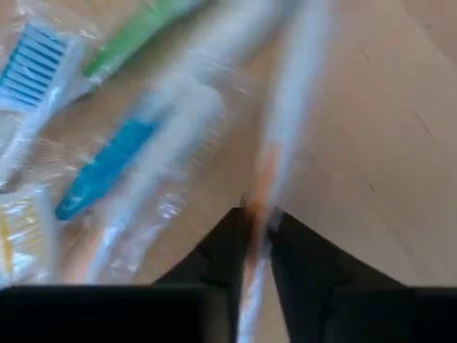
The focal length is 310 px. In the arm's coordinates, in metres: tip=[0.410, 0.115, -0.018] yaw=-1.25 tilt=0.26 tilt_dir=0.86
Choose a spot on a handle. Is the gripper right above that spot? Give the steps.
Handle: at (260, 194)
Where the gripper would land: (260, 222)
Error right in the picture ≈ 0.000 m
Error up in the picture ≈ 0.013 m
Picture right, in the arm's axes = (cos(yaw), sin(yaw)) = (cos(-1.25), sin(-1.25)) = (0.315, -0.949)
Picture up, in the arm's axes = (-sin(yaw), cos(yaw)) = (0.949, 0.315)
Move = error right × picture right + error up × picture up = 0.000 × (0.315, -0.949) + 0.013 × (0.949, 0.315) = (0.012, 0.004) m
Goal = tip + move = (0.410, 0.115) + (0.012, 0.004) = (0.422, 0.119) m
Distance to move = √(0.012² + 0.004²) = 0.013 m
Lined up (within 0.02 m)? 0.013 < 0.02, so yes
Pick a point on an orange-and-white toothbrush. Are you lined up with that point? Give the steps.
Orange-and-white toothbrush: at (282, 124)
Where the gripper would land: (260, 222)
Error right in the picture ≈ 0.007 m
Error up in the picture ≈ 0.034 m
Picture right, in the arm's axes = (cos(yaw), sin(yaw)) = (cos(-1.25), sin(-1.25)) = (0.315, -0.949)
Picture up, in the arm's axes = (-sin(yaw), cos(yaw)) = (0.949, 0.315)
Move = error right × picture right + error up × picture up = 0.007 × (0.315, -0.949) + 0.034 × (0.949, 0.315) = (0.034, 0.004) m
Goal = tip + move = (0.410, 0.115) + (0.034, 0.004) = (0.444, 0.119) m
Distance to move = √(0.034² + 0.004²) = 0.034 m
Lined up (within 0.02 m)? 0.034 ≥ 0.02, so no
